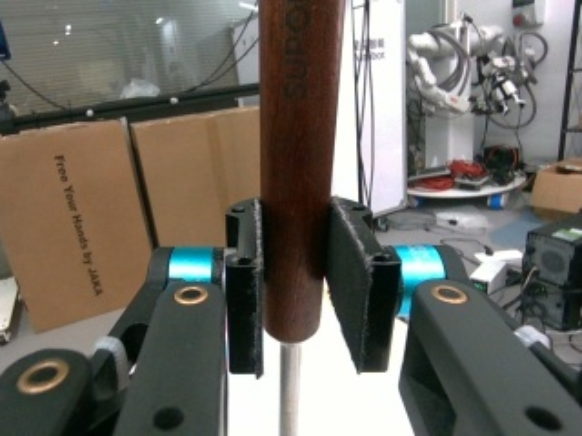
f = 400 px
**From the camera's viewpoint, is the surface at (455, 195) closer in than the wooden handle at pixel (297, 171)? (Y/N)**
N

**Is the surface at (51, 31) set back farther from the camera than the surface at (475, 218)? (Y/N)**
N

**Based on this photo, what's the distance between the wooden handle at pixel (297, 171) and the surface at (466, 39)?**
about 3.20 metres

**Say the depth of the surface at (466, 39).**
about 2.80 metres

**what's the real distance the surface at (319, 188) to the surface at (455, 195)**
about 2.90 metres

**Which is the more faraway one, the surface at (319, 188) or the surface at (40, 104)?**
the surface at (40, 104)

